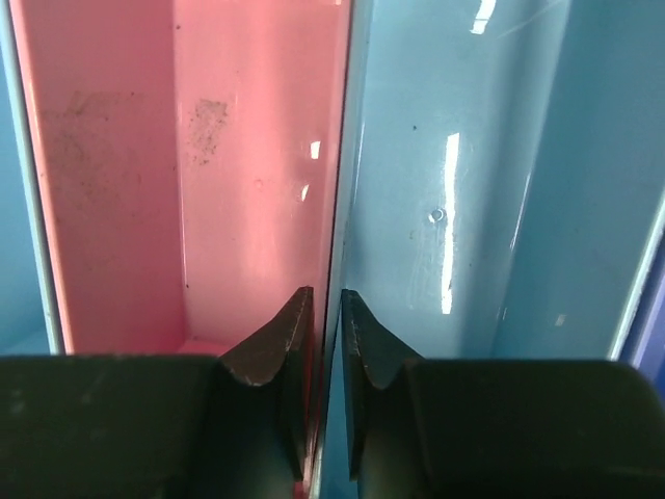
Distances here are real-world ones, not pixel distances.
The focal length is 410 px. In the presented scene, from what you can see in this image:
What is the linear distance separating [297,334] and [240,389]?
5.8 cm

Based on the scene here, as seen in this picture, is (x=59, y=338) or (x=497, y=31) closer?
(x=59, y=338)

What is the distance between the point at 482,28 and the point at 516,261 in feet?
0.299

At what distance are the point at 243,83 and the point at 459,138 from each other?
89 mm

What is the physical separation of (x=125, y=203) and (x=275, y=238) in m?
0.060

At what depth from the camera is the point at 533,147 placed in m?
0.158

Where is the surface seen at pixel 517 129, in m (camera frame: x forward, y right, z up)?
(0.157, 0.071, 0.046)

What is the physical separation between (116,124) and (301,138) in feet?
0.218

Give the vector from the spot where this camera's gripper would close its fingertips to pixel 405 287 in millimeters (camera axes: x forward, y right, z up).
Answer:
(29, 34, 1)

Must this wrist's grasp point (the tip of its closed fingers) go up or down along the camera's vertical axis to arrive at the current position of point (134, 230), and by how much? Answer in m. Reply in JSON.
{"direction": "up", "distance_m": 0.025}

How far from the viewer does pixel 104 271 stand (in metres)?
0.134

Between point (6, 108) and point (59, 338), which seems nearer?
point (59, 338)

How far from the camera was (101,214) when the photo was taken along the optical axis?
13.1 centimetres

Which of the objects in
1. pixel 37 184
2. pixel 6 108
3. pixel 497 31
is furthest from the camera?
pixel 6 108

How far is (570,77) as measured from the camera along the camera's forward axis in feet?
0.480

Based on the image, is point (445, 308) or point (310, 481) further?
point (445, 308)

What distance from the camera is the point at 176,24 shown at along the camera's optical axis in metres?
0.157

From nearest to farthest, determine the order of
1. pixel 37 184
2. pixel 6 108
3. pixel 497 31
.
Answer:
pixel 37 184 < pixel 497 31 < pixel 6 108

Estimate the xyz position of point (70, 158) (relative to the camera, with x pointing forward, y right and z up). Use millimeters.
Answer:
(119, -78, 27)

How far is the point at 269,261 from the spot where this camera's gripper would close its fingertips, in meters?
0.040

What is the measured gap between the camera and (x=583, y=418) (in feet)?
0.101

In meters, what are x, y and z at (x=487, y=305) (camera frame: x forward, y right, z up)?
(0.178, 0.068, -0.025)

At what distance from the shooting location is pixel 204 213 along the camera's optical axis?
0.174 meters

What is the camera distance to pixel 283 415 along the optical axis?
0.065 m

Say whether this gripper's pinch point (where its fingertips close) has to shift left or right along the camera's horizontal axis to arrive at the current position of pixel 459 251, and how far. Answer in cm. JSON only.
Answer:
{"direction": "right", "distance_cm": 5.6}

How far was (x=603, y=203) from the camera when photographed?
0.138m

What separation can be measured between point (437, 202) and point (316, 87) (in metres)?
0.067
